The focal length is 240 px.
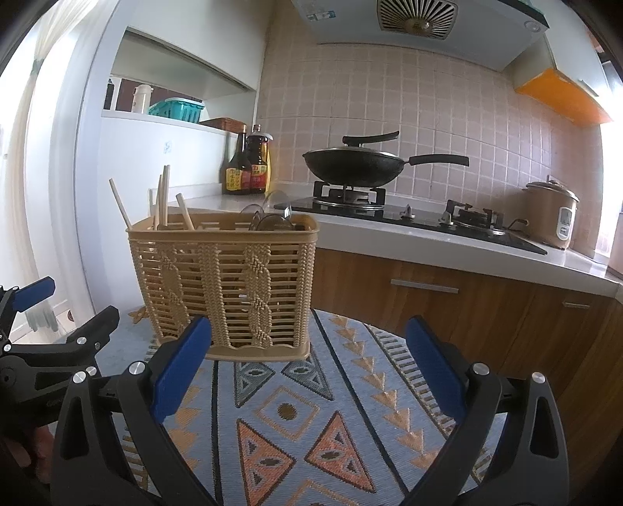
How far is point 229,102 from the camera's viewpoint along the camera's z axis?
0.97 m

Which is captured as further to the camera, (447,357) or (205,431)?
(205,431)

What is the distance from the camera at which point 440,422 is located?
0.527 ft

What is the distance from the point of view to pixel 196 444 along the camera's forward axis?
0.441 feet

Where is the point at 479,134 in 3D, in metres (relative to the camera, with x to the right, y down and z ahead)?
(0.721, -0.505, 0.738)

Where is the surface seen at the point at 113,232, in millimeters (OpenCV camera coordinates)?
(-477, -52, 438)

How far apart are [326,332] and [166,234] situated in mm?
221

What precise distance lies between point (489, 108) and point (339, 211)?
90.3cm

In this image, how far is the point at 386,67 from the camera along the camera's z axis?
2.511ft

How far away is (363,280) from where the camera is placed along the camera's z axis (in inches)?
18.09

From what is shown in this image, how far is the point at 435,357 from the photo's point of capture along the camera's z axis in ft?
0.24

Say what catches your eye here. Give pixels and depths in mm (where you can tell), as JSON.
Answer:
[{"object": "kitchen counter", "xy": [428, 241], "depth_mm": 395}, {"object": "basket", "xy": [230, 280], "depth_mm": 205}, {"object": "rice cooker", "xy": [551, 214]}, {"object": "black wok", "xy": [351, 164], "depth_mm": 586}]

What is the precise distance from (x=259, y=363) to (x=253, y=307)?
0.237ft

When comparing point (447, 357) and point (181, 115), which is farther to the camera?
point (181, 115)

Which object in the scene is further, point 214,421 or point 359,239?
point 359,239

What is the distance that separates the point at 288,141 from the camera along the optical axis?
97.9 cm

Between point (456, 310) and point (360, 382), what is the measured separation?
12.86 inches

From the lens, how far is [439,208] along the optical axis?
2.837 feet
